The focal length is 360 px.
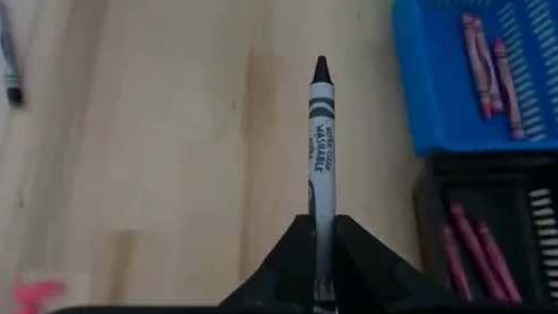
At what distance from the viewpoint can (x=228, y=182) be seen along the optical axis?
0.828 ft

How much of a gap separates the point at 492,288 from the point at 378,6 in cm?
23.3

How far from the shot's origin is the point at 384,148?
26.7cm

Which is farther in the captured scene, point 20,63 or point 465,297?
point 20,63

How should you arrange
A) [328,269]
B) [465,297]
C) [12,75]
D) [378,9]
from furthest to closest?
1. [378,9]
2. [12,75]
3. [465,297]
4. [328,269]

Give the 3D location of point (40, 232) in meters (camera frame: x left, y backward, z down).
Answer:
(0.152, -0.235, 0.049)

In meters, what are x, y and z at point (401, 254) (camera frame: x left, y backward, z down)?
(-0.085, -0.246, 0.067)

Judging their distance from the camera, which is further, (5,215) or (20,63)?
(20,63)

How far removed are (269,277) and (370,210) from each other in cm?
19.9

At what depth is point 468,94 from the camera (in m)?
0.282

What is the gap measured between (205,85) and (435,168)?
171mm

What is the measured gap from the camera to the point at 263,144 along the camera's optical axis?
0.859ft

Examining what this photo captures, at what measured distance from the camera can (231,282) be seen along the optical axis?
234 millimetres

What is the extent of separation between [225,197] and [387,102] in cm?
14.1

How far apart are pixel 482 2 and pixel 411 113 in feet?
0.406

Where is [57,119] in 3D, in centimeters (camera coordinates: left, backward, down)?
(15.3, -25.7, -2.6)

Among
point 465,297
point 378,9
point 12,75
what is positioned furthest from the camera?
point 378,9

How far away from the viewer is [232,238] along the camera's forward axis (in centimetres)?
24.2

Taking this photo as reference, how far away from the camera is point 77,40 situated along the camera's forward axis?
10.85 inches

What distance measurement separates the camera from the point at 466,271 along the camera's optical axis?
242 mm

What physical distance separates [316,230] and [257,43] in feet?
0.717

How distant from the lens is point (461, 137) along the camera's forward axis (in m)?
0.272

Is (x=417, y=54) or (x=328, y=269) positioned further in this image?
(x=417, y=54)
